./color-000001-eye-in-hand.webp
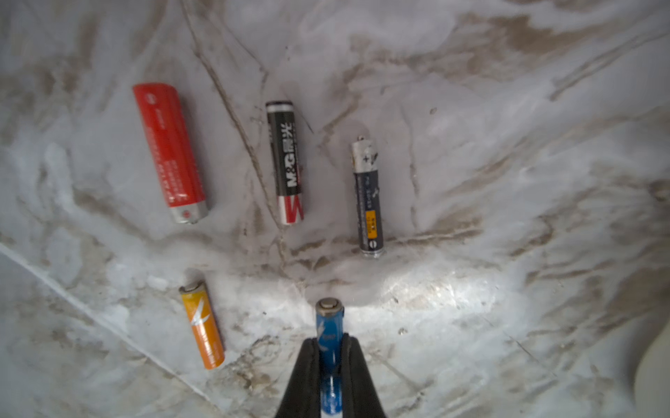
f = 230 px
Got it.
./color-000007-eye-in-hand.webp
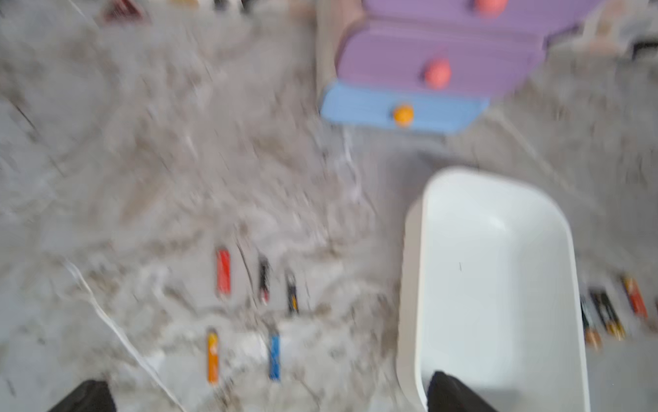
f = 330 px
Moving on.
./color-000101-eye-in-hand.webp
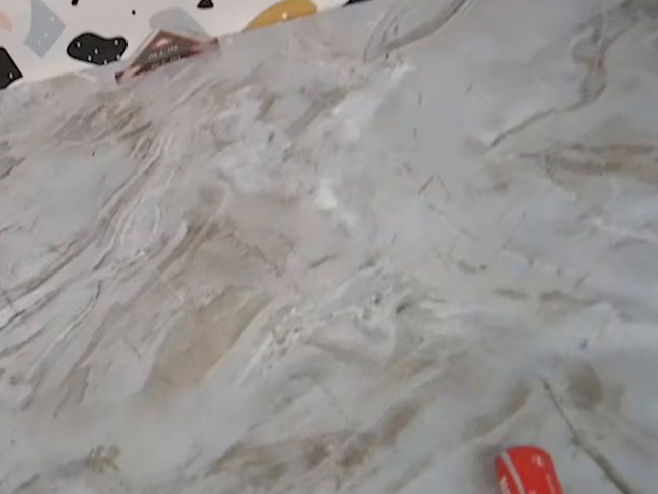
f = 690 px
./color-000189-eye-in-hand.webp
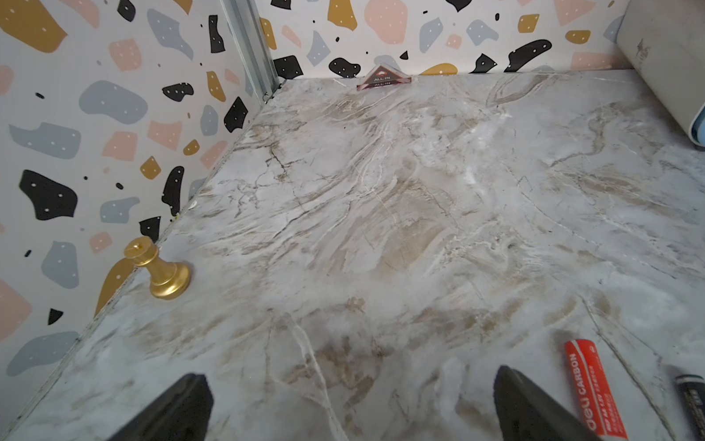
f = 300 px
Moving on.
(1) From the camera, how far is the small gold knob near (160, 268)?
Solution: 8.6 inches
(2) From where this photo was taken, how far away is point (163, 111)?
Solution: 13.3 inches
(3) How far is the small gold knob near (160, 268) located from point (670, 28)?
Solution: 18.5 inches
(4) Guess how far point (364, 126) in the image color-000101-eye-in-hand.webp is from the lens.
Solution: 14.2 inches
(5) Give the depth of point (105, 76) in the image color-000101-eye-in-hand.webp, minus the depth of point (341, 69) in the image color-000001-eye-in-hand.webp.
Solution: 15.3 inches
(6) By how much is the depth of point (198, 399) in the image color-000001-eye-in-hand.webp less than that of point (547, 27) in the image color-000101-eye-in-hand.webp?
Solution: 10.0 inches
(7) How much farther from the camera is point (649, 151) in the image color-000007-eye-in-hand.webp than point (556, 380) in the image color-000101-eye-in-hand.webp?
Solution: 13.1 inches
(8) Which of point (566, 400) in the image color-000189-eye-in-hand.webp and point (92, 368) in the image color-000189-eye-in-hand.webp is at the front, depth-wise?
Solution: Point (566, 400) in the image color-000189-eye-in-hand.webp
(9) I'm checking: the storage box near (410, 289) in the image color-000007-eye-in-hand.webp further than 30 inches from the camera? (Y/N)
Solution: N
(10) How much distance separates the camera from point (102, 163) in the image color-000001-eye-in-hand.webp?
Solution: 4.1 inches
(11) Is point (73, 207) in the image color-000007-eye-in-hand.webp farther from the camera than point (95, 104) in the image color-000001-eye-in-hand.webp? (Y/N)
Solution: Y
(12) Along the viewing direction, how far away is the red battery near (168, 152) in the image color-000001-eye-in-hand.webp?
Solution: 3.4 inches
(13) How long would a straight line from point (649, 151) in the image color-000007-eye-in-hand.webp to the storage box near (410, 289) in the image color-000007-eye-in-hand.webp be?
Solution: 18.1 inches
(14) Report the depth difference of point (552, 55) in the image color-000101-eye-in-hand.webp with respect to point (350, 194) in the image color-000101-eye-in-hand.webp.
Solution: 2.0 inches
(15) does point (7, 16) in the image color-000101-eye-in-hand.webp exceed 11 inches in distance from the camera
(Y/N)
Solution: Y
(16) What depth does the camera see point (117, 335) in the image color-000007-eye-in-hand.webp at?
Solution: 11.8 inches
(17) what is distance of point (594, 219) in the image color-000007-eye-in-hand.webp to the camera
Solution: 19.9 inches
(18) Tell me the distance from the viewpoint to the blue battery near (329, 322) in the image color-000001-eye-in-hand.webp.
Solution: 3.3 inches
